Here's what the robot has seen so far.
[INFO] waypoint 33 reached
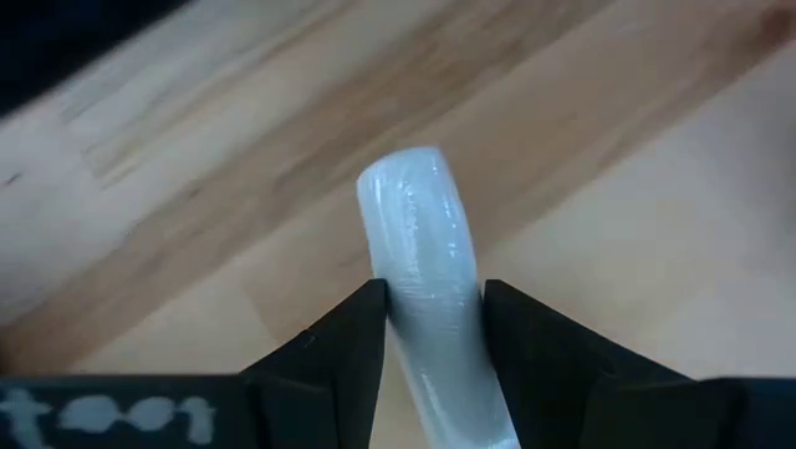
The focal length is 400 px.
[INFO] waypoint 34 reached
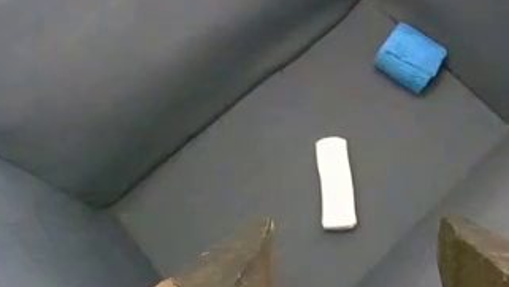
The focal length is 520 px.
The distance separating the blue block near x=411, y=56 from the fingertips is 38.2 centimetres.
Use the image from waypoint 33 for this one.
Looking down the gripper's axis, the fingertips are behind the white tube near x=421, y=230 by 0.5 centimetres.
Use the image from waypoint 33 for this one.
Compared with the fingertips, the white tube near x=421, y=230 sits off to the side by 0.5 centimetres to the left.
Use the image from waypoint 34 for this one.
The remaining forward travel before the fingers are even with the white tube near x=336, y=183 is 31.2 centimetres.
